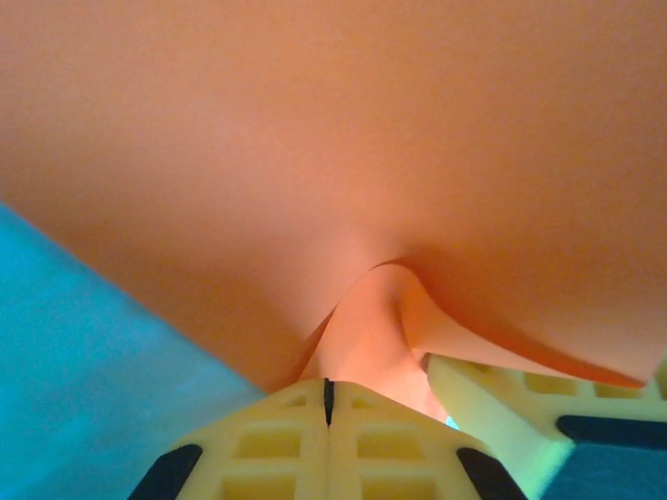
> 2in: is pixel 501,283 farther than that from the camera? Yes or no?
yes
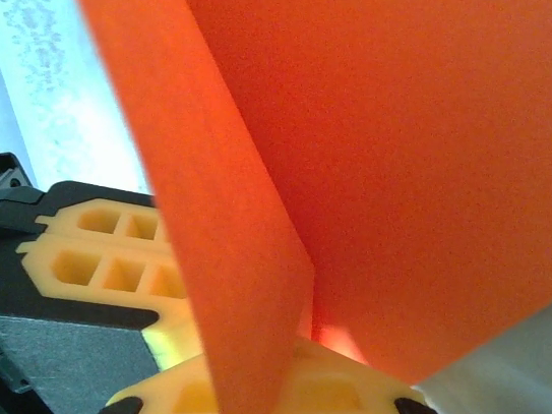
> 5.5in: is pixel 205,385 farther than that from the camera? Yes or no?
no
